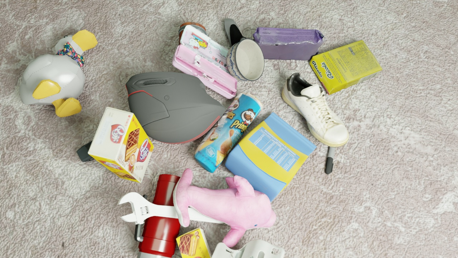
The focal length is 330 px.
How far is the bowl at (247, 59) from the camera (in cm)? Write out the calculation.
Opposite edges: (244, 37), (244, 80)
Actual size across the view ≈ 11.8 cm
Apparent size = 80 − 37 = 43 px
Distance = focal length × actual size ÷ apparent size = 330 × 11.8 ÷ 43 = 90.6 cm
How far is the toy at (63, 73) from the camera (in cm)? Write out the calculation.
Opposite edges: (80, 30), (59, 117)
Actual size across the view ≈ 24.3 cm
Apparent size = √((80 − 59)² + (117 − 30)²) = 89 px
Distance = focal length × actual size ÷ apparent size = 330 × 24.3 ÷ 89 = 90.1 cm
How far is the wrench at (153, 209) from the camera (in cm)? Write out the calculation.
Opposite edges: (123, 195), (222, 223)
Actual size across the view ≈ 23.6 cm
Apparent size = √((222 − 123)² + (223 − 195)²) = 103 px
Distance = focal length × actual size ÷ apparent size = 330 × 23.6 ÷ 103 = 75.6 cm
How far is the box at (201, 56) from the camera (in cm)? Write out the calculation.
Opposite edges: (177, 46), (237, 82)
Actual size across the view ≈ 19.6 cm
Apparent size = √((237 − 177)² + (82 − 46)²) = 70 px
Distance = focal length × actual size ÷ apparent size = 330 × 19.6 ÷ 70 = 92.4 cm
